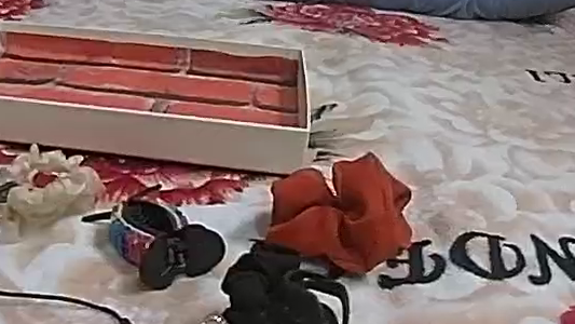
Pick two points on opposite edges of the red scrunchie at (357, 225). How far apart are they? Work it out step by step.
True size ≈ 5.2 cm
Edge pixels: (330, 184), (351, 274)
Size in the image = √((351 - 330)² + (274 - 184)²) = 92 px
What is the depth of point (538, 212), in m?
0.434
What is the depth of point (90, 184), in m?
0.379
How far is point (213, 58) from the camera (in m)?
0.675
